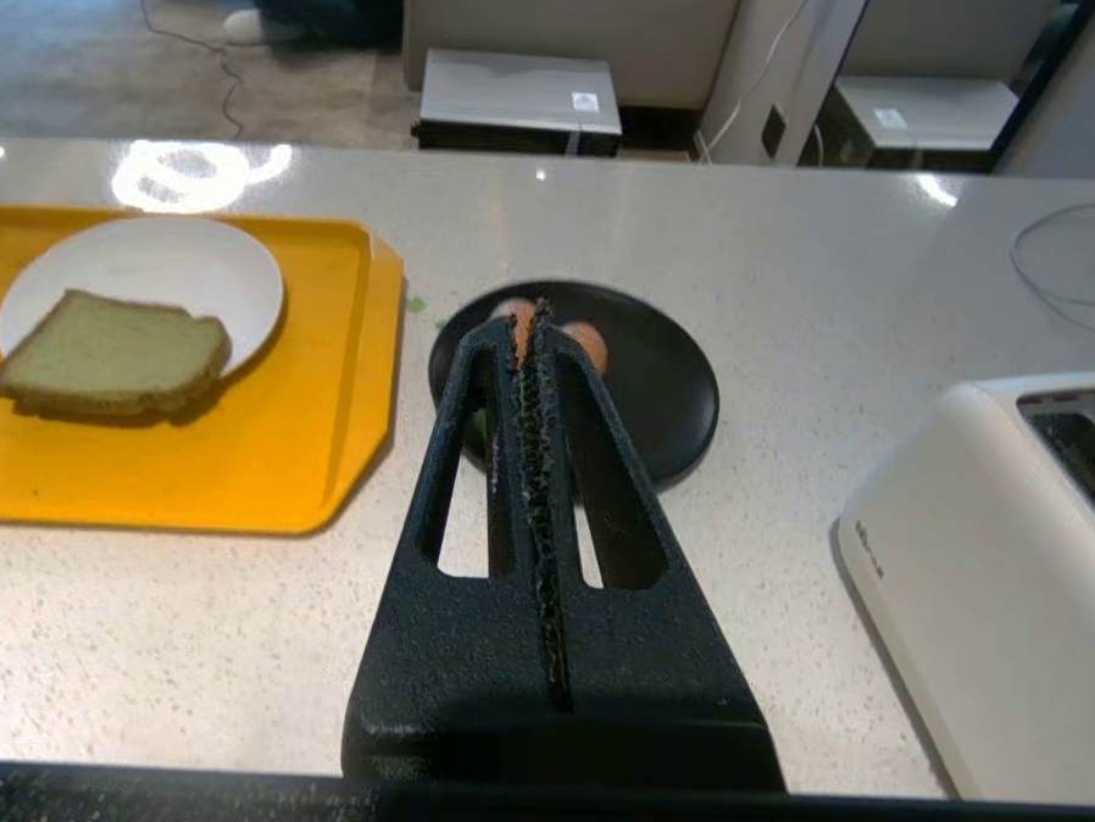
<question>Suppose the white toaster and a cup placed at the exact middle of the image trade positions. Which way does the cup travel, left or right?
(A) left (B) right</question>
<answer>B</answer>
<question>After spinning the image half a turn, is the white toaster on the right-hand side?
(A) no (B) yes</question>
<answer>A</answer>
